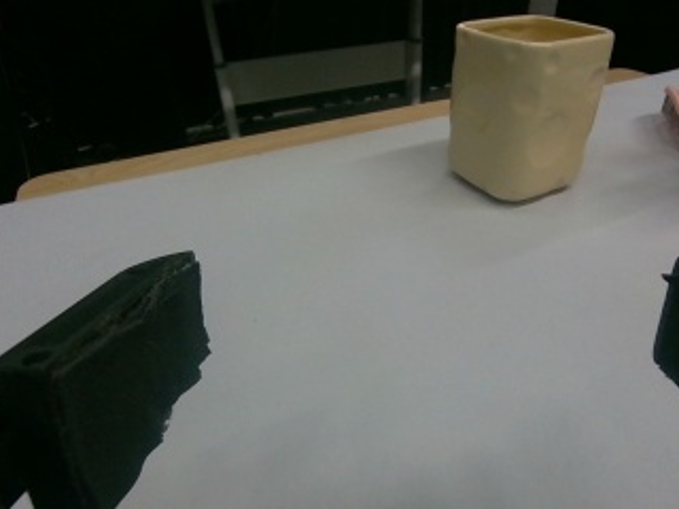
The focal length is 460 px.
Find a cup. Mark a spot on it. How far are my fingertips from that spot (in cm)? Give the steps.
Where the fingertips would meet: pixel (425, 285), depth ≈ 11.4 cm
Cup: pixel (531, 58), depth ≈ 27.1 cm
Forward = object depth - fingertip depth = 27.1 - 11.4 = 15.7 cm
Right of the fingertips ≈ 7.6 cm
Down from the fingertips ≈ -12.4 cm
Straight-line distance = sqrt(forward^2 + right^2 + down^2) = sqrt(15.7^2 + 7.6^2 + (-12.4)^2) = 21.4 cm
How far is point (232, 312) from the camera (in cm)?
24.8
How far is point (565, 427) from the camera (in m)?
0.191
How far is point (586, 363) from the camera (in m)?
0.218
